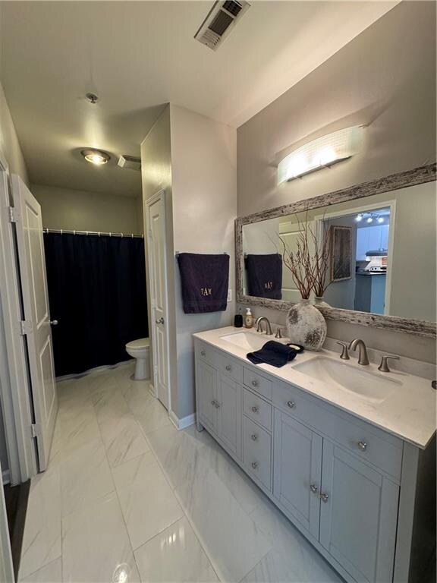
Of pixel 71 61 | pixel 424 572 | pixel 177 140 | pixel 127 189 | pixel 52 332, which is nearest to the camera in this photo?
pixel 424 572

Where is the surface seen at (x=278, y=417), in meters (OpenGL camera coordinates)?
(0.31, -0.66, -1.29)

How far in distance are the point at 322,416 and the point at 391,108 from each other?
150 centimetres

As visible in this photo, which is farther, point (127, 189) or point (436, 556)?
point (127, 189)

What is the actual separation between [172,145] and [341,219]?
1.33 meters

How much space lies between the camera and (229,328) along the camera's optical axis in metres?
2.15

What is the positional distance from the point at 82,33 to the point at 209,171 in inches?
41.6

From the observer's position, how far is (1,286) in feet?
4.74

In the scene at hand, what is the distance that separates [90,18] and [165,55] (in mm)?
384

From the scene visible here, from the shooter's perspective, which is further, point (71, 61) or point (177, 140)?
point (177, 140)

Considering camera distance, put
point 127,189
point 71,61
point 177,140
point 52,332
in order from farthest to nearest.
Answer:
point 127,189 → point 52,332 → point 177,140 → point 71,61

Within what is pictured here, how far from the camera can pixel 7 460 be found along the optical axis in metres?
1.61

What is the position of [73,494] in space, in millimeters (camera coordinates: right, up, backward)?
(-893, -1253, -1523)

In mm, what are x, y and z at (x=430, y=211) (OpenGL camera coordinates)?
(965, 364, -1123)

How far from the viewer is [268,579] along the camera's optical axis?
43.2 inches

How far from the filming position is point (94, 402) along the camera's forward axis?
2.51m

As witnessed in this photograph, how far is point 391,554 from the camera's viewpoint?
87cm

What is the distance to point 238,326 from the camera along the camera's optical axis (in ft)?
7.05

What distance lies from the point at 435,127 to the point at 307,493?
5.78 ft

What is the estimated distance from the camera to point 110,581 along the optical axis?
109 cm

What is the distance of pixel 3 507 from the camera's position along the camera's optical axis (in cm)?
91

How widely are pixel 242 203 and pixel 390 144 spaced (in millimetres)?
1134

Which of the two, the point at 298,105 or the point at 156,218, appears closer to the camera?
the point at 298,105
